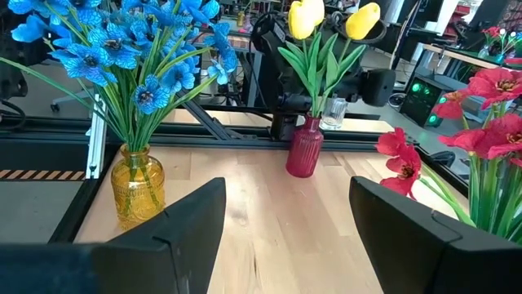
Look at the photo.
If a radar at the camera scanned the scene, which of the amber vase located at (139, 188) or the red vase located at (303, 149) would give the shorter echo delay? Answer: The amber vase
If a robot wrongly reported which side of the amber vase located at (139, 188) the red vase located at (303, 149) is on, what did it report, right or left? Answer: Left
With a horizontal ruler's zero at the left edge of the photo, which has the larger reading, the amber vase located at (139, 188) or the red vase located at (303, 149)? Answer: The red vase
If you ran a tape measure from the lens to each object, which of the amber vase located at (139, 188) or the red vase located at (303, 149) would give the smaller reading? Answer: The amber vase
